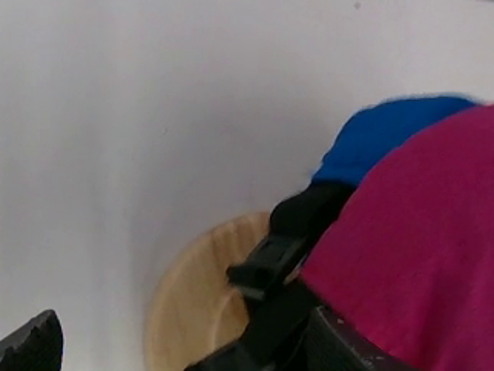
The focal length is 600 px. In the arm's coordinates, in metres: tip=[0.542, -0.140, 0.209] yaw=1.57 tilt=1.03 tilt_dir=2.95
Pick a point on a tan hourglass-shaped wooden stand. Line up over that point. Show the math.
Tan hourglass-shaped wooden stand: at (195, 315)
Going straight down, the gripper lands at: (82, 323)
Error right in the picture: about 0.060 m
Error up in the picture: about 0.004 m
Picture right, in the arm's axes = (cos(yaw), sin(yaw)) = (cos(1.57), sin(1.57)) = (0.001, 1.000)
Picture up, in the arm's axes = (-sin(yaw), cos(yaw)) = (-1.000, 0.001)
Move = error right * picture right + error up * picture up = 0.060 * (0.001, 1.000) + 0.004 * (-1.000, 0.001) = (-0.004, 0.060) m
Goal = tip + move = (0.542, -0.140) + (-0.004, 0.060) = (0.538, -0.080) m
Length of the move = sqrt((-0.004)^2 + 0.060^2) = 0.060 m
Already lined up (within 0.02 m)? 0.060 >= 0.02, so no
